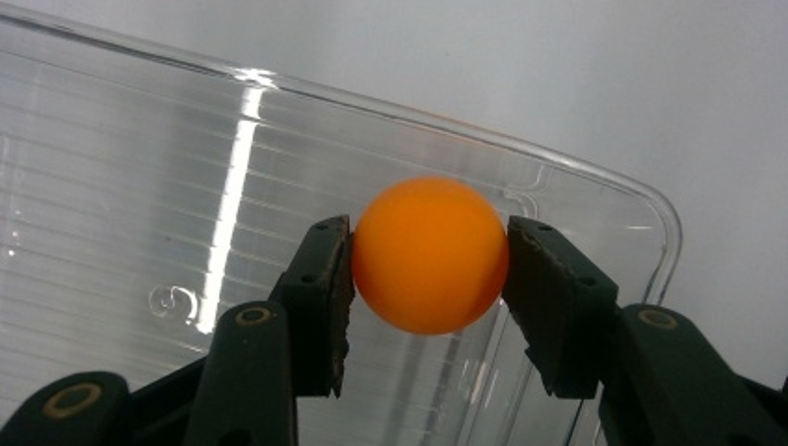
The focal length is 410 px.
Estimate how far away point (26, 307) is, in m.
0.16
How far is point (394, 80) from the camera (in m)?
0.15
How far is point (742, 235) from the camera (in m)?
0.16
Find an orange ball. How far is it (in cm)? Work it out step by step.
Position in the image: (430, 246)
Edge pixels: (352, 255), (508, 255)
Apparent size = 508 - 352 = 156 px
Physical size ~ 3.3 cm
Depth = focal length * physical size / apparent size = 410 * 3.3 / 156 = 8.7 cm
